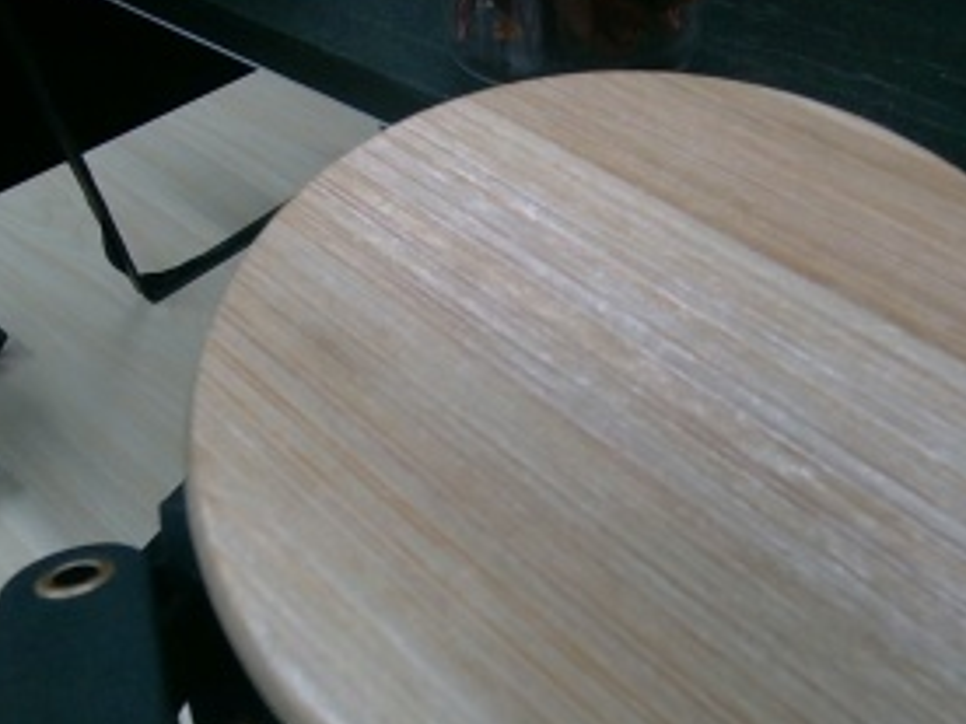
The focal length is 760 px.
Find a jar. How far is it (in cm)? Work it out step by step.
Location: (561, 8)
Opposite edges: (456, 13), (694, 13)
Size in pixels = 694 - 456 = 238 px
Physical size: about 5.5 cm
Depth = focal length * physical size / size in pixels = 760 * 5.5 / 238 = 17.6 cm
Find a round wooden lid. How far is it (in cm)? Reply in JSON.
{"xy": [684, 480], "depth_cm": 6.7}
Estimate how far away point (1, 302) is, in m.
0.44
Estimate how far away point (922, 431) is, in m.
0.07
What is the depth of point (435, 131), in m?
0.09
